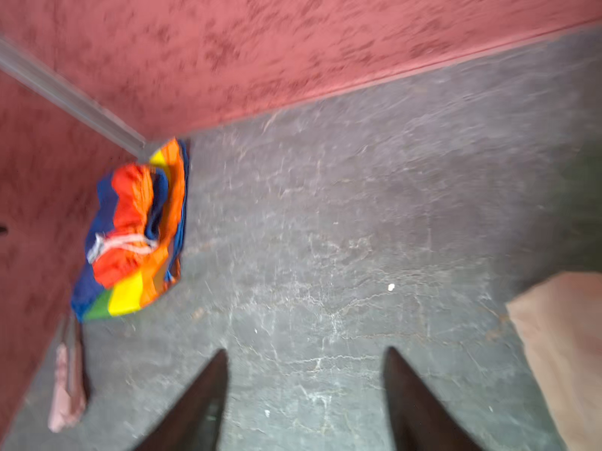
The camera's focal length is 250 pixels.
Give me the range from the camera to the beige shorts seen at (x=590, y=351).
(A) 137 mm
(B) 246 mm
A

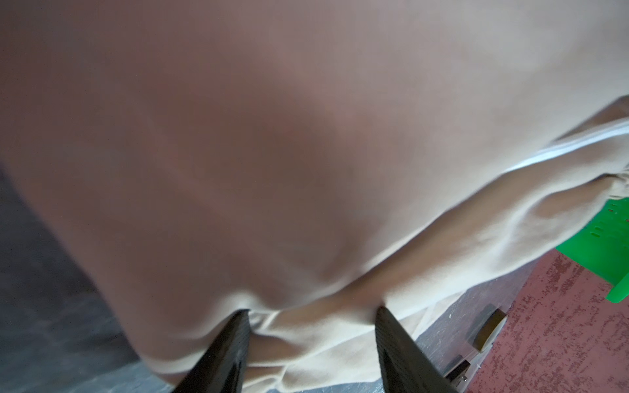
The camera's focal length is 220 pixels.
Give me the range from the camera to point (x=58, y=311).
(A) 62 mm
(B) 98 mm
A

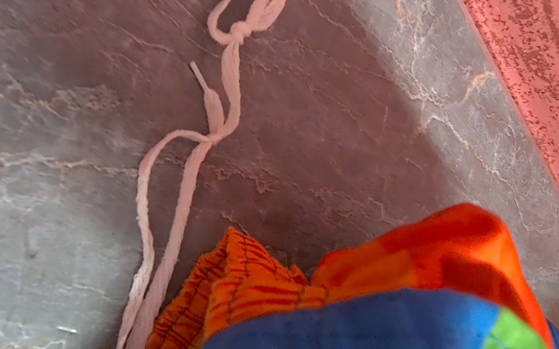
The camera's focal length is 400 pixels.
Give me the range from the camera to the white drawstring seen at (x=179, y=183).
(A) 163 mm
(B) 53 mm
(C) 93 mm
A

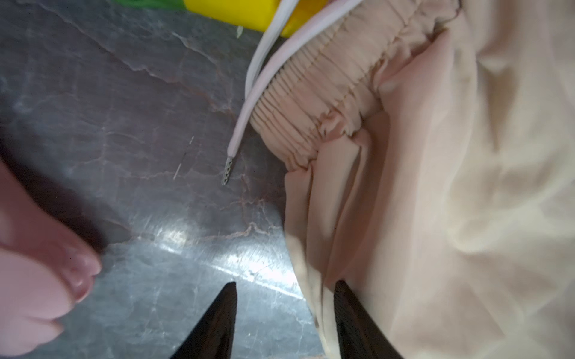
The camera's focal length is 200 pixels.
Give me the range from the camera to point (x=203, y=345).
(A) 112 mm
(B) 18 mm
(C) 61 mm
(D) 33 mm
C

